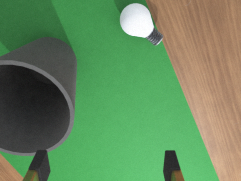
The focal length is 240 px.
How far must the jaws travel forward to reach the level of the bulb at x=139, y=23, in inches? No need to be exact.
4 inches forward.
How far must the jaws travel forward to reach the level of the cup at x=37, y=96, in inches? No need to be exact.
4 inches forward.
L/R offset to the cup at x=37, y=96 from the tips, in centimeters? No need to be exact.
For the cup at x=37, y=96: 8 centimeters to the left.
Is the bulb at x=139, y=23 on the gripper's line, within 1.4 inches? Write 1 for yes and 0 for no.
0
